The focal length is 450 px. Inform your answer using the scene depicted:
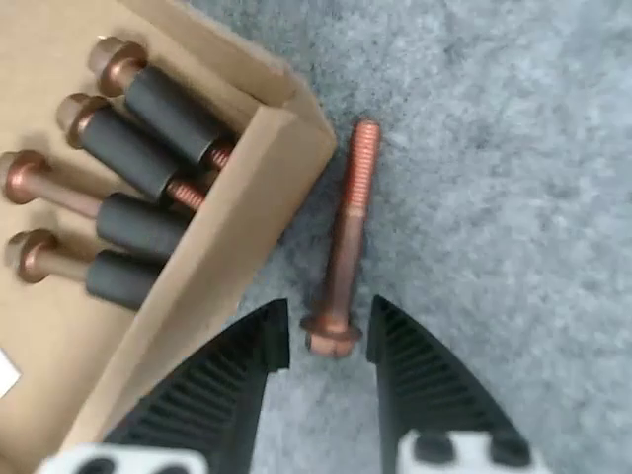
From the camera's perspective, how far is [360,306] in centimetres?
12.5

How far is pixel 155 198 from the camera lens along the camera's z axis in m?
0.13

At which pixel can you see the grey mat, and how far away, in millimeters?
(514, 177), 113 millimeters

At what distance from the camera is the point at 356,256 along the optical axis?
120 mm

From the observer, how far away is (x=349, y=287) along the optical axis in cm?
12.1

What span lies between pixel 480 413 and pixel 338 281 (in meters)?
0.05

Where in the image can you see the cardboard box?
(253, 188)

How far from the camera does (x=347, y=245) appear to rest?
11.8cm

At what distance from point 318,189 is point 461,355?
61mm

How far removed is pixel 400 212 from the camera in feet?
0.38

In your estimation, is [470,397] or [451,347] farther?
[451,347]

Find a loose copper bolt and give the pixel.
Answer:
(347, 231)

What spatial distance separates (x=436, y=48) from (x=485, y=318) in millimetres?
71

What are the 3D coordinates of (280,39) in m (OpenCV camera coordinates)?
(-0.006, -0.047, 0.109)

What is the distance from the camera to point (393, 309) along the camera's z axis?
0.380 ft

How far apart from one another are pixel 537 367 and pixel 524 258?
0.03m

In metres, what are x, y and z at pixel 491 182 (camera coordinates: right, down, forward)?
(0.047, -0.012, 0.114)

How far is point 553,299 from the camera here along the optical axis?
0.393 ft

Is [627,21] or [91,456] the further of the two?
[627,21]
